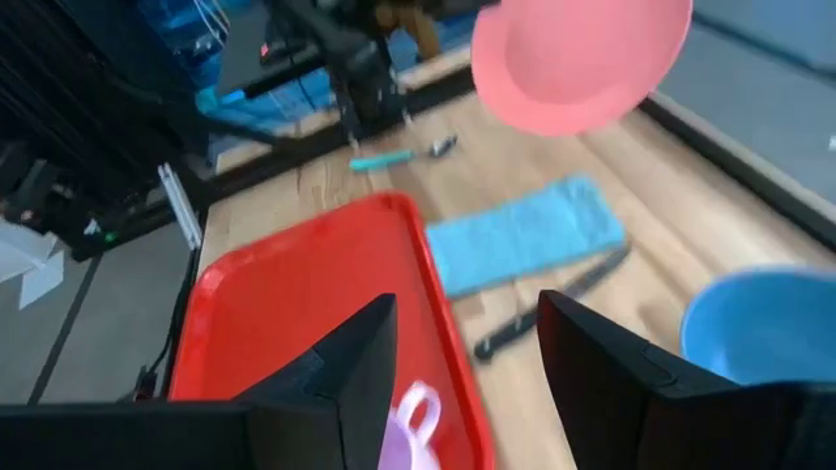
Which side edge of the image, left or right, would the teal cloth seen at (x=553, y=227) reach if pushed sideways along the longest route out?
Left
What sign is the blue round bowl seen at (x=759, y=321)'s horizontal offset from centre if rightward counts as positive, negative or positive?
Positive
